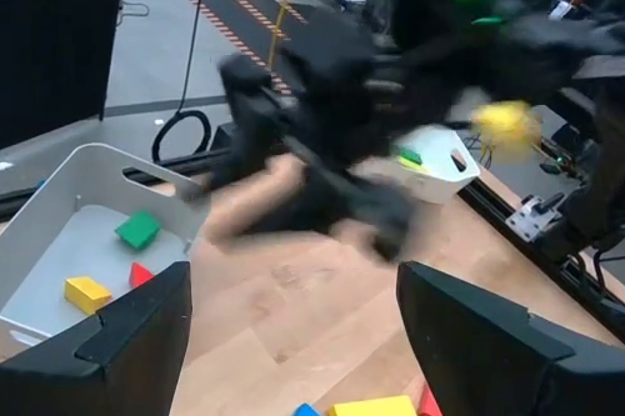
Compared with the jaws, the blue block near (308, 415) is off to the right.
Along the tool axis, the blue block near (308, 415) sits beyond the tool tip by 18 centimetres.
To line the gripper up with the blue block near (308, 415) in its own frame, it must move 24 centimetres down.
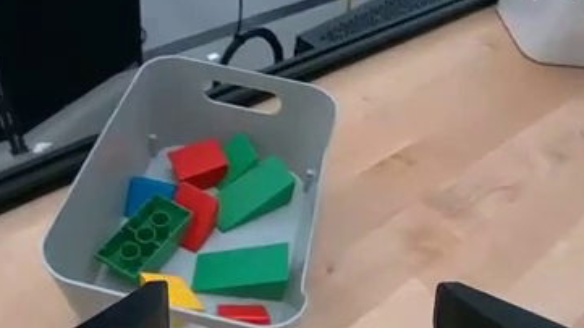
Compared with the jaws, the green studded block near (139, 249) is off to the left.
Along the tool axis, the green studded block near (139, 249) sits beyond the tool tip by 22 centimetres.
